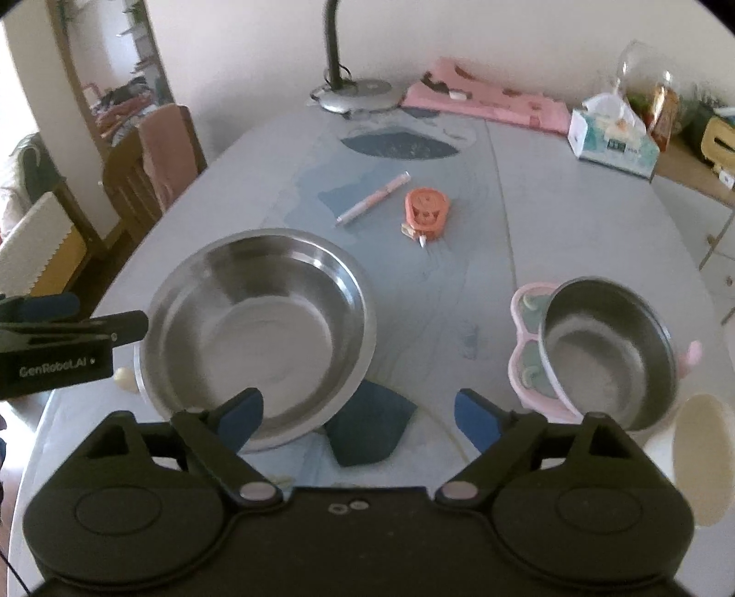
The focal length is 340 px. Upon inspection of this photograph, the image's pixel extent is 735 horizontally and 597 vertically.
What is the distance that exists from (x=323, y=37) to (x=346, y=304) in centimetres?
80.4

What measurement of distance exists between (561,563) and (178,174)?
1108 millimetres

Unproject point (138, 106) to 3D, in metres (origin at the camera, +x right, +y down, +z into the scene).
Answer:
(-2.197, -2.054, 2.379)

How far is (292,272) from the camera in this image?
11.41 inches

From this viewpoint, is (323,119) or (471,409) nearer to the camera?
(471,409)

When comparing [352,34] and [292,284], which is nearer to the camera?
[292,284]

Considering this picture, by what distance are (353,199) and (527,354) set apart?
0.29 metres

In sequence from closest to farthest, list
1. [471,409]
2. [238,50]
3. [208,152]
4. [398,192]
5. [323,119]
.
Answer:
[471,409]
[398,192]
[323,119]
[238,50]
[208,152]

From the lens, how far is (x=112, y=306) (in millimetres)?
342

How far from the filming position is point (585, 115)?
404 millimetres

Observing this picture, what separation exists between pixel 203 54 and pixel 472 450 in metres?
1.14

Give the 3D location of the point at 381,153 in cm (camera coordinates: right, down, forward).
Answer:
(3.1, -24.3, 47.8)

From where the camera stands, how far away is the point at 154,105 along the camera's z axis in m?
2.21

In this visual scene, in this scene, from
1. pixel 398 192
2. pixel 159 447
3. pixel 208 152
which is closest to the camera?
pixel 159 447

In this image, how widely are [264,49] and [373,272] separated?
81.8 cm

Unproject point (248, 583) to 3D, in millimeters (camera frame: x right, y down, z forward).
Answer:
(-16, 37, 34)

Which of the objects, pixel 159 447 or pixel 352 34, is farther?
pixel 352 34

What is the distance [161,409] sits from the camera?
0.20 meters

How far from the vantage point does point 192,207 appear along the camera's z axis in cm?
44.5

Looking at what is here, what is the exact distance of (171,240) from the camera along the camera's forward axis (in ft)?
1.32

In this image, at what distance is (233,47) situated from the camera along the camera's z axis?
2.278 ft

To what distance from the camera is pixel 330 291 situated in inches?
10.88

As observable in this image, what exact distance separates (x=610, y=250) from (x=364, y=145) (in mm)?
392
